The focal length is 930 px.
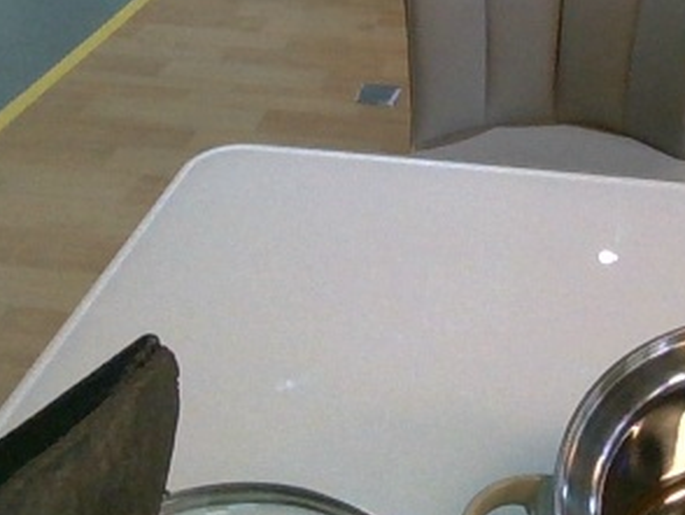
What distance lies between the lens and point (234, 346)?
25.98 inches

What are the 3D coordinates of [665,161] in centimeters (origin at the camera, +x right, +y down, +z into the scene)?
(49.8, -14.6, 137.9)

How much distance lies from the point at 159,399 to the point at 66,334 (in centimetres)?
60.4

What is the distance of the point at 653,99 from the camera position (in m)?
1.377

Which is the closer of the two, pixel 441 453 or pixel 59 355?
pixel 441 453

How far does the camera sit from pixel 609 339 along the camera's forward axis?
63.8 cm

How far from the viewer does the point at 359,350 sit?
647mm

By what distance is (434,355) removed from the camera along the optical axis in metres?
0.638

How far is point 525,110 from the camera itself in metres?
1.497

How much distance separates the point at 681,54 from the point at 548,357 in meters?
0.848

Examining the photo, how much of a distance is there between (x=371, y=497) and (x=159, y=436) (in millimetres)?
460

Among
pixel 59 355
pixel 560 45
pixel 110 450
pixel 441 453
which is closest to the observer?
pixel 110 450

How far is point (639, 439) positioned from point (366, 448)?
21.1 cm

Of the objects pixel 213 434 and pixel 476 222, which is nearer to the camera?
pixel 213 434

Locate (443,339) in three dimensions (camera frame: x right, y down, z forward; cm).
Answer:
(7.2, 5.6, 65.0)

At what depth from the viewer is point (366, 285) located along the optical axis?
0.705m

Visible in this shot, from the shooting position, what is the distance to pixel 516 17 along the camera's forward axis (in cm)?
141.0

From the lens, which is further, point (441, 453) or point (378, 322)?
point (378, 322)

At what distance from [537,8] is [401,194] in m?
0.733

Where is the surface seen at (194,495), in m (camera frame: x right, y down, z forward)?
(-0.079, 0.129, 0.536)

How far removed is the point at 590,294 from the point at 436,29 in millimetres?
785

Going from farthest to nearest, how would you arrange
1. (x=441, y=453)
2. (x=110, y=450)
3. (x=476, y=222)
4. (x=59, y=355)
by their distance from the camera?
1. (x=476, y=222)
2. (x=59, y=355)
3. (x=441, y=453)
4. (x=110, y=450)

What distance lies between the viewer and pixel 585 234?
740 millimetres
